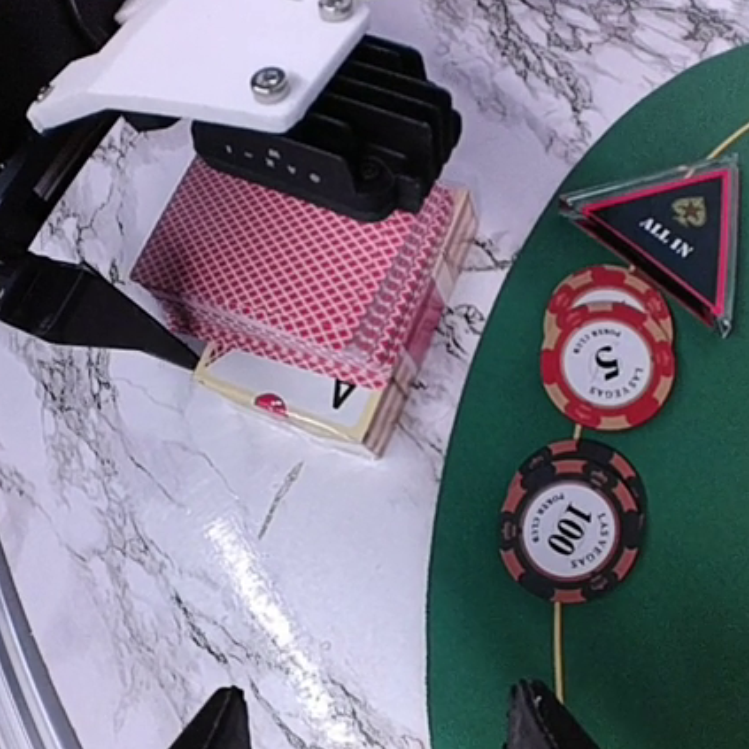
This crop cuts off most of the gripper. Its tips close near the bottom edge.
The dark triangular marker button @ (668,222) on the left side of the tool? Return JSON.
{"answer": false}
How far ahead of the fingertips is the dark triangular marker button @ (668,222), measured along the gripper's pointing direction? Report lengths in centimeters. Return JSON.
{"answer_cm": 12.6}
